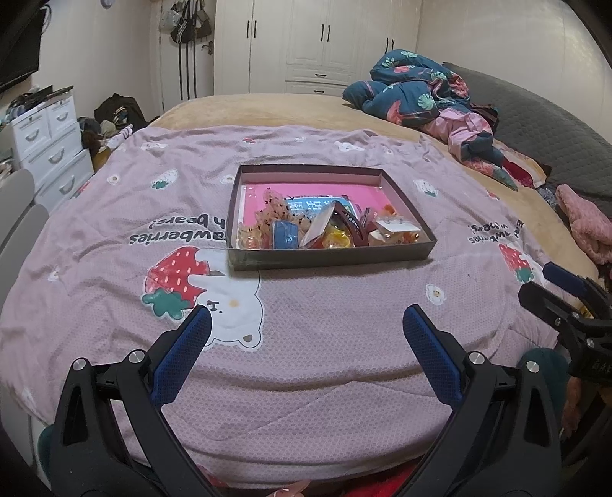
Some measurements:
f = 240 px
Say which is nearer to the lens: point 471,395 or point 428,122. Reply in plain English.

Point 471,395.

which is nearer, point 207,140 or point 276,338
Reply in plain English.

Point 276,338 is nearer.

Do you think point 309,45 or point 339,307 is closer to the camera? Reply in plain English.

Pretty sure it's point 339,307.

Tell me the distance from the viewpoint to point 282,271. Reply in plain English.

Its depth is about 29.8 centimetres.

